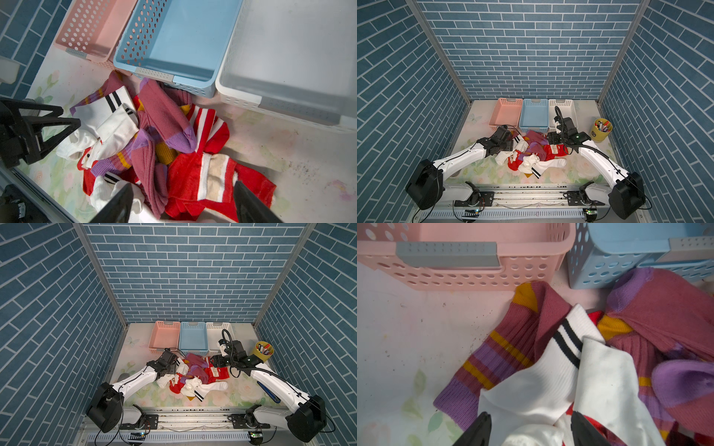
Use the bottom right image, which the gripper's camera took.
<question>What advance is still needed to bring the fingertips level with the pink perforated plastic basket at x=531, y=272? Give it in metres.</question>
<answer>0.090 metres</answer>
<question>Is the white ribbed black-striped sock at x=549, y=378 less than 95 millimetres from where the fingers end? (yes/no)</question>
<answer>yes</answer>
